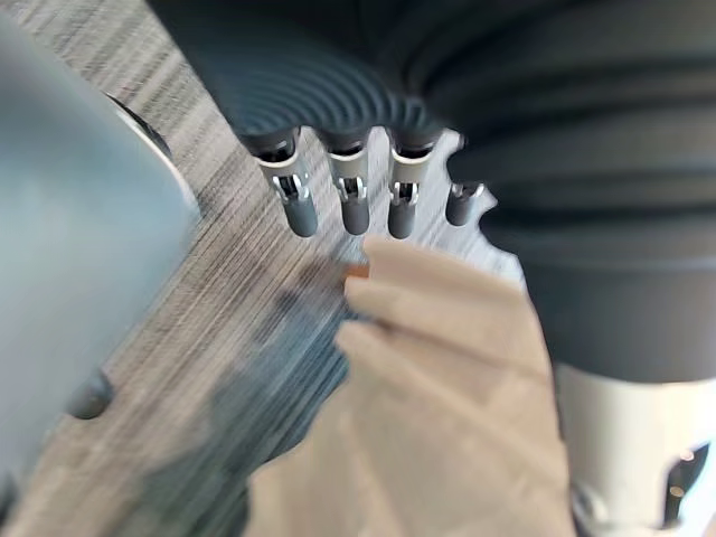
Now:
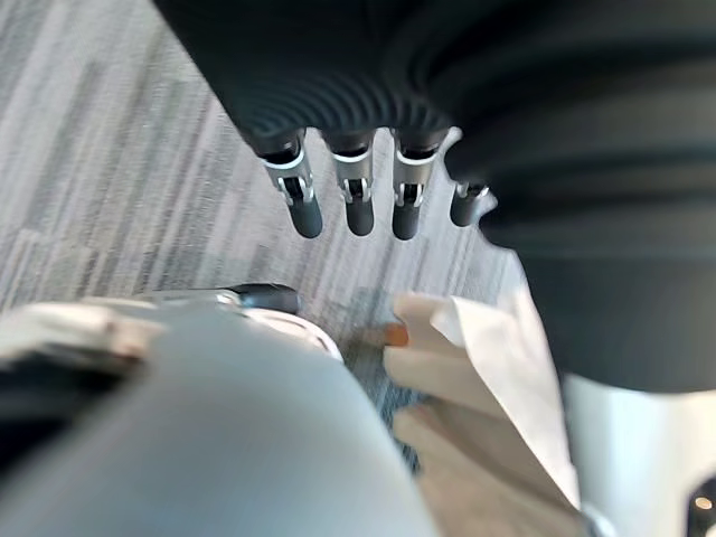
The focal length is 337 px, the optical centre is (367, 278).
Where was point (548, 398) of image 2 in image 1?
[493, 312]
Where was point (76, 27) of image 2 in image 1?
out of view
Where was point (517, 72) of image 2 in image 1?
on the gripper
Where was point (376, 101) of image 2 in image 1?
on the gripper
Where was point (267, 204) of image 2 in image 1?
hidden
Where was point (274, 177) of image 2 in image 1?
on the gripper
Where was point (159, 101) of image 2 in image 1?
out of view
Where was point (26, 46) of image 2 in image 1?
out of view
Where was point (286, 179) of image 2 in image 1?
on the gripper
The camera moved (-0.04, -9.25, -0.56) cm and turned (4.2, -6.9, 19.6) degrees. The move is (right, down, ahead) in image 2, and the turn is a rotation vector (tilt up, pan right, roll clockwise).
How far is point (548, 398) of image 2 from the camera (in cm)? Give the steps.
Same point in image 1: (493, 312)
Lens distortion: small
Without the rotation = (493, 312) rotated by (-4.2, 6.9, -19.6) degrees = (551, 285)
Shift in y = 285 − 398 = -113 px
Pixels from centre = 285 − 278 = 7 px
Depth = (focal length × move down − pixels from centre × move ahead) ÷ shift = (337 × (-9.25) − 7 × (-0.56)) ÷ (-113) = (-3117.25 − (-3.92)) ÷ (-113) = -3113.33 ÷ (-113) = 27.6 cm
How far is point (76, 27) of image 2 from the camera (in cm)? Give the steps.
Same point in image 1: out of view, so can't triangulate
Estimated depth ≈ 54.5 cm
